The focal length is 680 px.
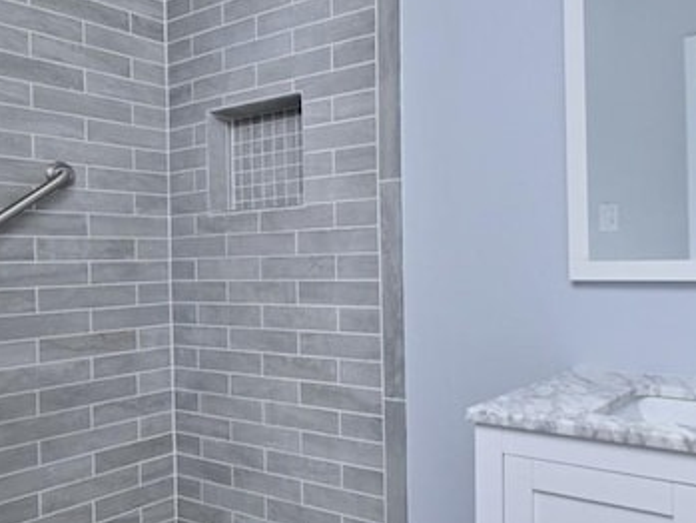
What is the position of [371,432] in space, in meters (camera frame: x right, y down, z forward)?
(0.08, 0.50, 2.01)

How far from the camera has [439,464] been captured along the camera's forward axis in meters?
1.86

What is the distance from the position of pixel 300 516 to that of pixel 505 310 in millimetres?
972

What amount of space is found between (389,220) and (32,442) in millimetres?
1302

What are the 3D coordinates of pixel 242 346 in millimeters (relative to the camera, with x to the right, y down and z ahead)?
(-344, 286, 2353)

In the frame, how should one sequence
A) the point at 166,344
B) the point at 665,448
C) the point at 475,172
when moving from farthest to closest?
the point at 166,344, the point at 475,172, the point at 665,448

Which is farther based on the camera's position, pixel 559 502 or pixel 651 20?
pixel 651 20

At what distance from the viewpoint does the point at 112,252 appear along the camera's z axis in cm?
245

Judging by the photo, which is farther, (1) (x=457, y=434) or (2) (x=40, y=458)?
(2) (x=40, y=458)

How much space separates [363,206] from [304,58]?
1.70 ft

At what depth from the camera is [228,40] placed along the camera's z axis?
2399mm

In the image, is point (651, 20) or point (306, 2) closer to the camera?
point (651, 20)

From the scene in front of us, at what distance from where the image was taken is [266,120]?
244 cm

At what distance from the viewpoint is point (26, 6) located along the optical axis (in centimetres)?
226

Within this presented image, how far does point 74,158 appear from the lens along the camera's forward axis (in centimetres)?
237

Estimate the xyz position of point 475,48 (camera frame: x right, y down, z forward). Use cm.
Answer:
(34, -57, 180)

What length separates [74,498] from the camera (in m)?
2.32

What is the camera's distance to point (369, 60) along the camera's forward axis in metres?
2.00

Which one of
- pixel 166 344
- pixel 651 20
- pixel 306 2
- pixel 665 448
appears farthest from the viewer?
pixel 166 344

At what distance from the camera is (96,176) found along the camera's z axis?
7.95ft

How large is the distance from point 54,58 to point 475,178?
1425 mm

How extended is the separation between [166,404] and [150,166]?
860mm

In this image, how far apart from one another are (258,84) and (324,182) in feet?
1.44
